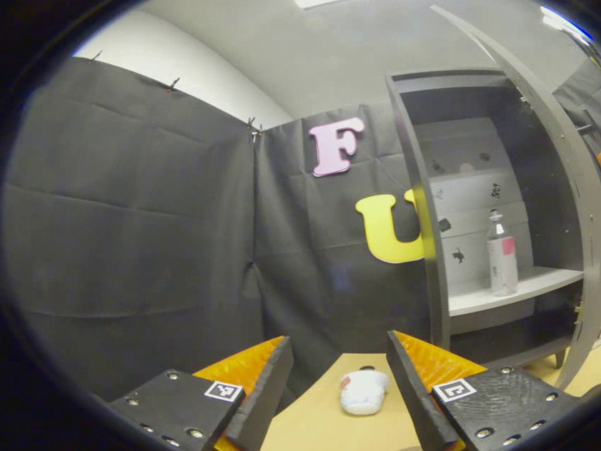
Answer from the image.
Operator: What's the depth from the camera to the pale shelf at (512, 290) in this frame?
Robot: About 31.8 cm from the camera.
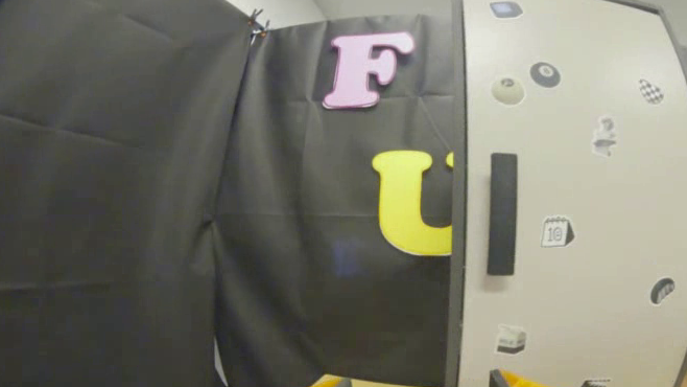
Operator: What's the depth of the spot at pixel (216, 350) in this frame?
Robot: About 75.1 cm from the camera.
